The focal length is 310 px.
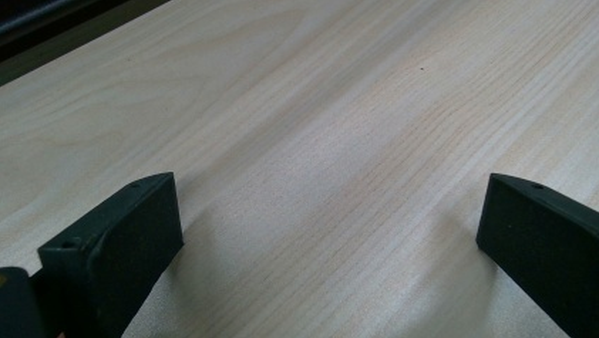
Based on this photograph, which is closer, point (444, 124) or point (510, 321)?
point (510, 321)

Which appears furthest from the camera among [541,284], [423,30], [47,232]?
[423,30]

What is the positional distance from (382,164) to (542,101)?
0.305 ft

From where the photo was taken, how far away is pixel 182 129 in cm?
14.3

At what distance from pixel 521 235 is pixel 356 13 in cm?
15.4

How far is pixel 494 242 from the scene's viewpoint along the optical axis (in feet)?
0.29

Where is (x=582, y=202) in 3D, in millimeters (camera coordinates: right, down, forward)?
(118, 14, 128)

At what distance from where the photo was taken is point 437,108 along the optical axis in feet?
0.50

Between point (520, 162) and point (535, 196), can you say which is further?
point (520, 162)

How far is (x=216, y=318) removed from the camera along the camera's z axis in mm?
107

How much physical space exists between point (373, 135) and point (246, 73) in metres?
0.07

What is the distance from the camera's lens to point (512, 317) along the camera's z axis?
9.3cm

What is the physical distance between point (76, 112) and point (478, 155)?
0.19 m

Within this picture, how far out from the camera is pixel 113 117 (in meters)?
0.15

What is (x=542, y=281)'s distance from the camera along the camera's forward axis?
0.07 metres

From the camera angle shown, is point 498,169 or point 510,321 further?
point 498,169

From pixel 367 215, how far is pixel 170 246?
7.5cm

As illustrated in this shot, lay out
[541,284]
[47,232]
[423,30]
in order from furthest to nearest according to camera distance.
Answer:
[423,30] → [47,232] → [541,284]

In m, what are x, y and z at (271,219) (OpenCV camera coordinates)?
(-0.011, 0.020, 0.124)

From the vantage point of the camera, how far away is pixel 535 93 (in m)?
0.16

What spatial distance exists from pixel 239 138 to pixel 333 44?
7.8cm

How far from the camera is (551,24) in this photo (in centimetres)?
18.1

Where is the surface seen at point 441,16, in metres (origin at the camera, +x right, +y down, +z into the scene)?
(0.086, -0.092, 0.184)
